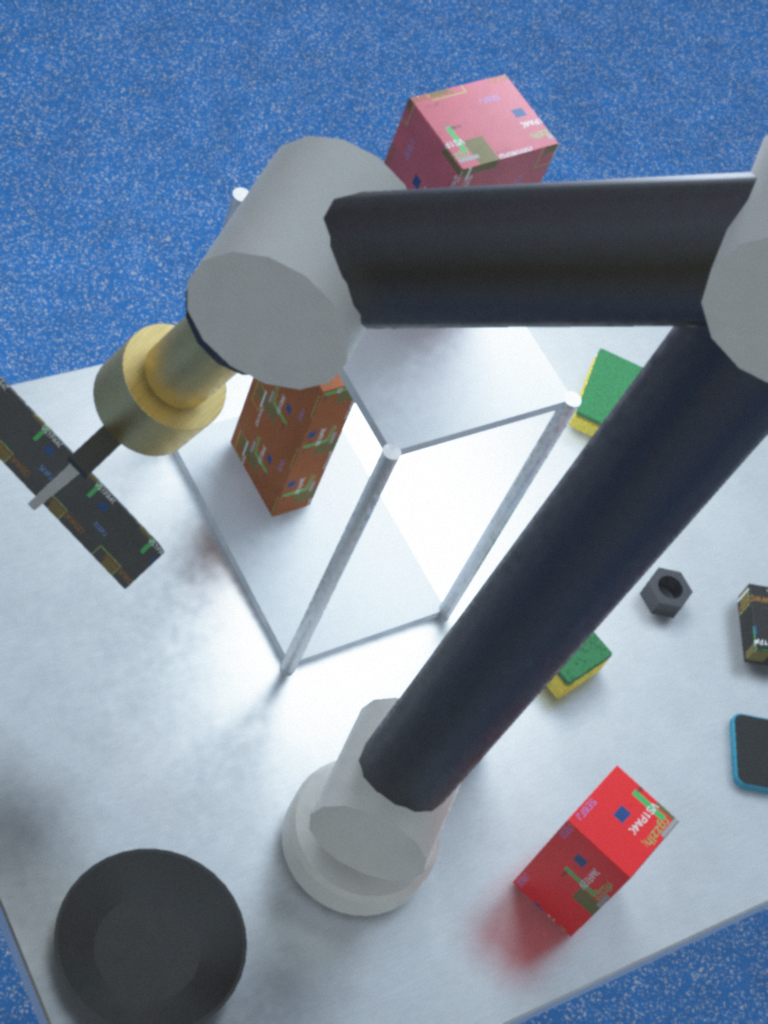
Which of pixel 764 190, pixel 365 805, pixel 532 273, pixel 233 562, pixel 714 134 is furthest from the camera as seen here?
pixel 714 134

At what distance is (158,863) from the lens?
1.340 meters

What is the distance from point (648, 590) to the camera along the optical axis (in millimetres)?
1615

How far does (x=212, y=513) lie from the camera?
5.041 feet

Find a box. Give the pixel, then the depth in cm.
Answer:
[595, 851], 133.0 cm

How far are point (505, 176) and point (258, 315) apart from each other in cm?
32.9

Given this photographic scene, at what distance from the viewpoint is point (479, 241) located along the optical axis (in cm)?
86.5

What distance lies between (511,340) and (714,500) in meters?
0.475

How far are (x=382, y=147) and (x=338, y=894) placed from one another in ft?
5.765

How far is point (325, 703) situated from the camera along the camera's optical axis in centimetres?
147.6

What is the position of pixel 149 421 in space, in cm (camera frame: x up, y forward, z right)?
(5.4, 104.9, -13.9)

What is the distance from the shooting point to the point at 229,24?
2931 mm

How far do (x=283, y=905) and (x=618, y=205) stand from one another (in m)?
0.722

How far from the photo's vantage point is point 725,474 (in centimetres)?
92.0

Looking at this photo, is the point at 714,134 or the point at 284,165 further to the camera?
the point at 714,134

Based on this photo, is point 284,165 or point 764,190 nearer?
point 764,190

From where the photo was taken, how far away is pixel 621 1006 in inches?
85.12

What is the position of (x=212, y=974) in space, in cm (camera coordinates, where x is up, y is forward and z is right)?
(-34.3, 131.2, -12.7)
